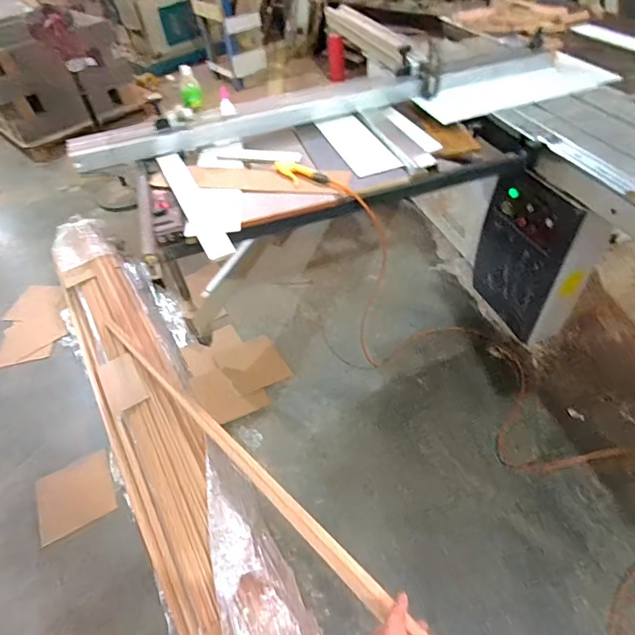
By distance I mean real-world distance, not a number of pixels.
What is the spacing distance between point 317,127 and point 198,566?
1443 millimetres

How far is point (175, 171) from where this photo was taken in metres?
1.309

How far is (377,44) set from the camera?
2187mm

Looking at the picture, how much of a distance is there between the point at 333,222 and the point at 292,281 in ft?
1.258

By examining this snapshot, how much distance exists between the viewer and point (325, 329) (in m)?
1.898

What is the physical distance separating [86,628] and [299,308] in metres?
1.407

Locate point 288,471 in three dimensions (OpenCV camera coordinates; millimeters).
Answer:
(-102, 547, 1502)

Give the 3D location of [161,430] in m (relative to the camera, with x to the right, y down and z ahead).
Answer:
(-0.541, 0.391, 1.473)

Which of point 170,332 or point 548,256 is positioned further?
point 170,332

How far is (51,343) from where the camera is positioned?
1956 mm

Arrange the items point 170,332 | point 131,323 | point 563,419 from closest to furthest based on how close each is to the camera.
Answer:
1. point 563,419
2. point 131,323
3. point 170,332

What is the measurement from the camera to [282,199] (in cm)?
120.7

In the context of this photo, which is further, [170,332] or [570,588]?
[170,332]

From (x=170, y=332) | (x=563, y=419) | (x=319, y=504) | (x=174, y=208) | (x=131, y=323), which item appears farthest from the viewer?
(x=170, y=332)

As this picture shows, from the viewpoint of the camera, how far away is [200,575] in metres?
1.179

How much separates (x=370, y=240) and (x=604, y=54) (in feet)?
4.251

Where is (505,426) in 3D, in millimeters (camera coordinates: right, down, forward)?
(701, 407, 1580)

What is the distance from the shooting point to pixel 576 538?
1310 mm

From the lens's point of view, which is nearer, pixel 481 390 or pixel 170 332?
pixel 481 390

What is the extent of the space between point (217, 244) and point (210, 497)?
749mm

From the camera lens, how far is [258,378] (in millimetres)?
1752

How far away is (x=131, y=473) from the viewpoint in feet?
4.957

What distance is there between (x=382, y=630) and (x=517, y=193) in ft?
4.684
